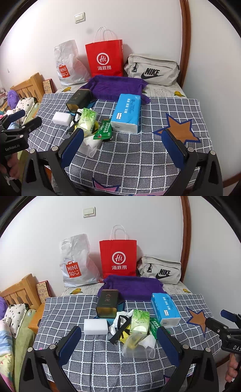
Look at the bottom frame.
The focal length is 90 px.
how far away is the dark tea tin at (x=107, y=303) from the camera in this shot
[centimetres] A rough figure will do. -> roughly 34 cm
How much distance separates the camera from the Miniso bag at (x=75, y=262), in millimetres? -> roughly 438 mm
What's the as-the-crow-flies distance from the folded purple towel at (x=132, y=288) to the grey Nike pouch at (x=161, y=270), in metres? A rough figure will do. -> roughly 0.25 m
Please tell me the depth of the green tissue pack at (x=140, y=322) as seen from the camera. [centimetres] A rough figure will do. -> roughly 27 cm
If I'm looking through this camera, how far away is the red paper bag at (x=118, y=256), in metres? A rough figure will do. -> roughly 0.52 m
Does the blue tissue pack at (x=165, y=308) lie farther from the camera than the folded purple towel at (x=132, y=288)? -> no
